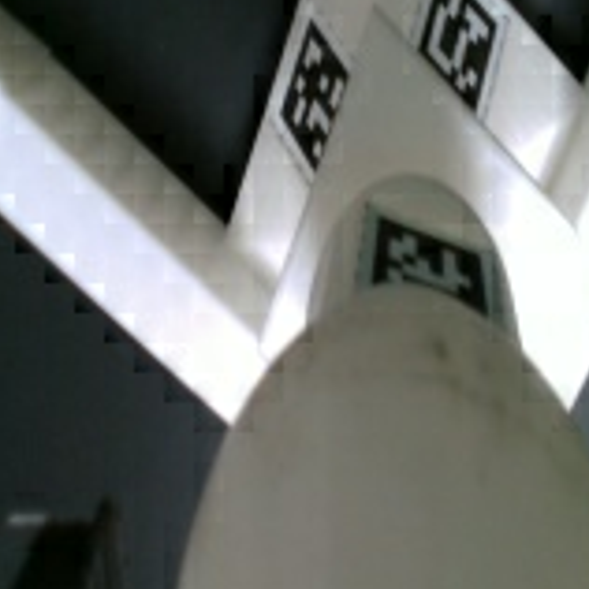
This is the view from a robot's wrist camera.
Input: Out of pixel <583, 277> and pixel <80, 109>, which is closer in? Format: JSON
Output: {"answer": "pixel <583, 277>"}
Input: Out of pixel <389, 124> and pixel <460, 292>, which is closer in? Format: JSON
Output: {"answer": "pixel <460, 292>"}
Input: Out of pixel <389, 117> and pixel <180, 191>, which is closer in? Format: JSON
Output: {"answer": "pixel <389, 117>"}
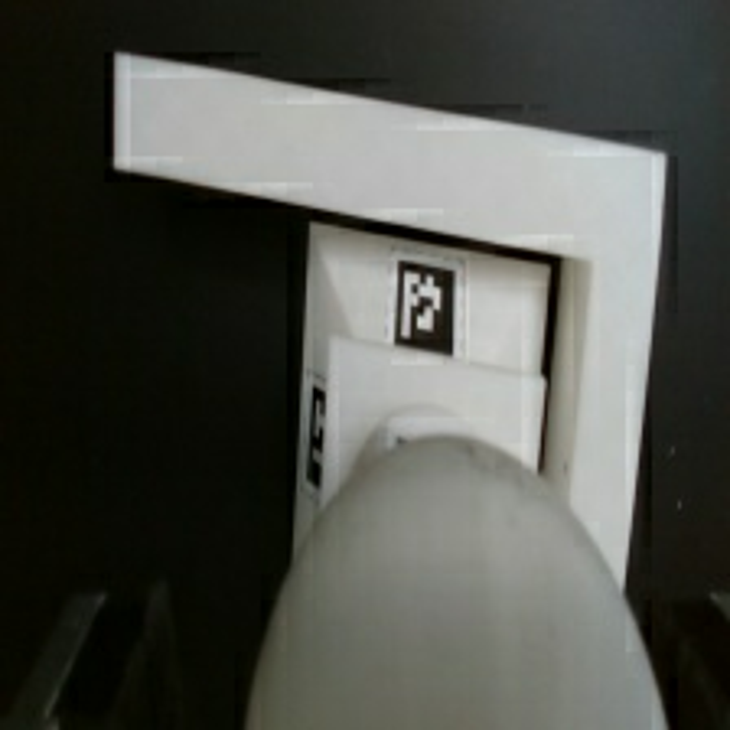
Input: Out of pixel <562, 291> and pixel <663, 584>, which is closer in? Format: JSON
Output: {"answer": "pixel <562, 291>"}
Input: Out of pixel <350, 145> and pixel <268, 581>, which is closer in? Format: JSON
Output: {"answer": "pixel <350, 145>"}
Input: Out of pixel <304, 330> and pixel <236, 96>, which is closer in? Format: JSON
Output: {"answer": "pixel <236, 96>"}
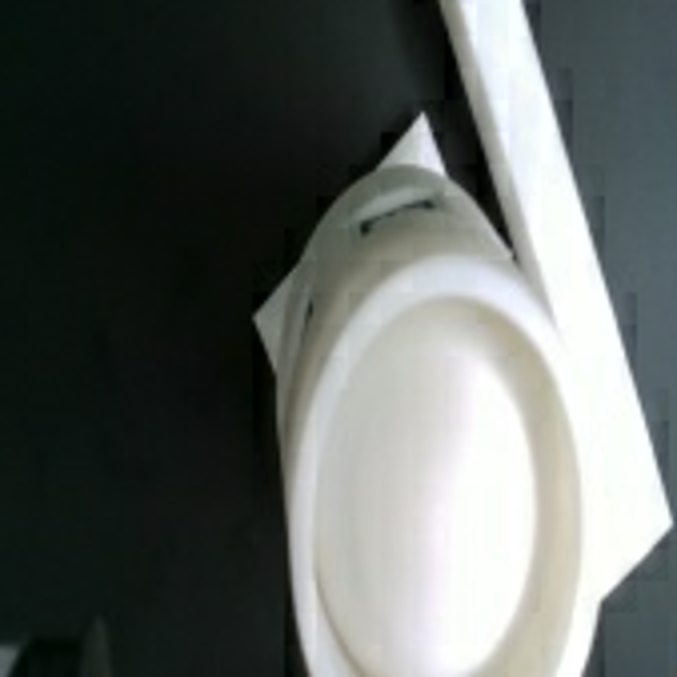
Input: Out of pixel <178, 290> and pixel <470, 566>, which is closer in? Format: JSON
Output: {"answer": "pixel <470, 566>"}
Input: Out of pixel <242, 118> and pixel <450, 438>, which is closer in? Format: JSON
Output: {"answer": "pixel <450, 438>"}
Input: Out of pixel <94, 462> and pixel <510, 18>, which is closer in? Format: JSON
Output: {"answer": "pixel <510, 18>"}
